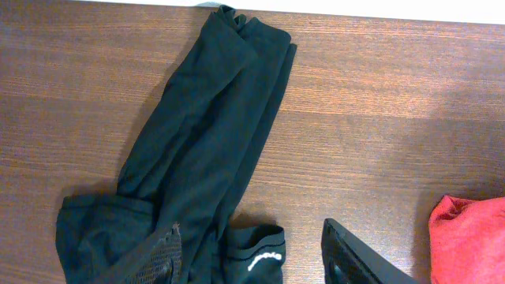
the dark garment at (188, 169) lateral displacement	8.2 centimeters to the left.
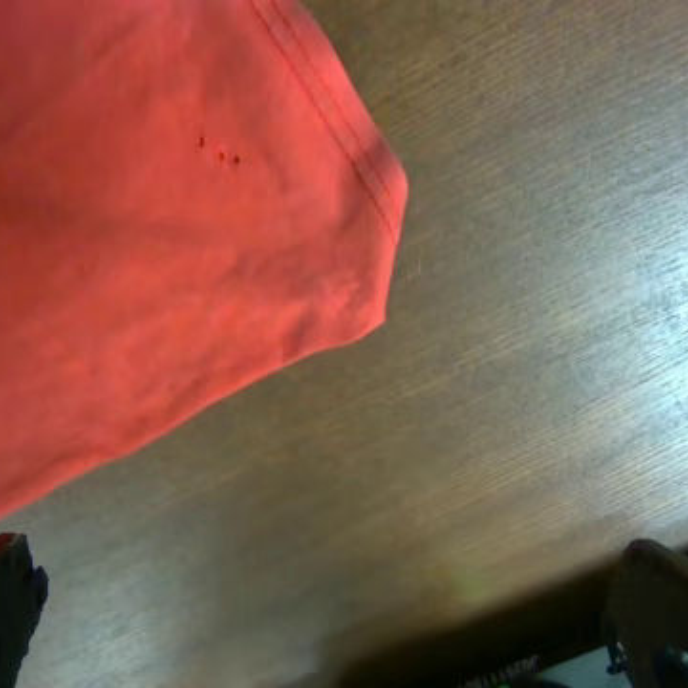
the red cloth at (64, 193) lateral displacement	9.9 centimeters to the left.
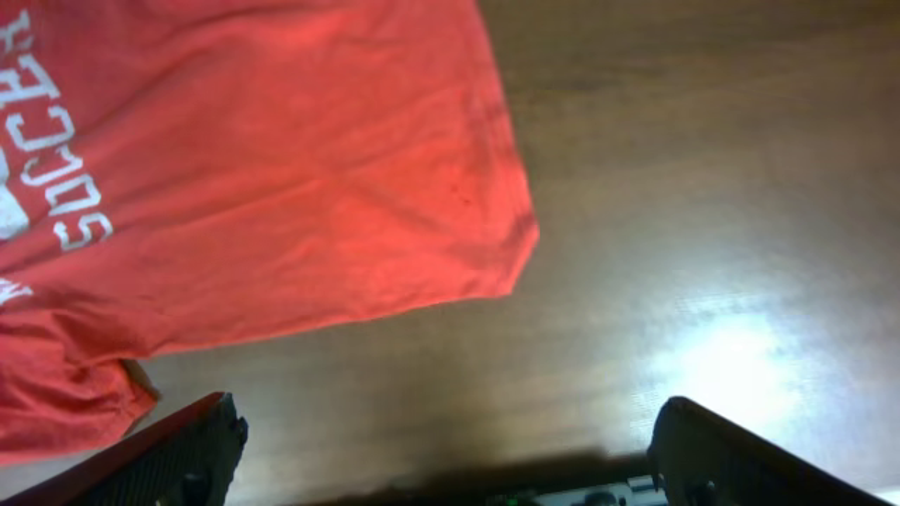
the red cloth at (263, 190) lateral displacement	15.5 centimeters to the left.
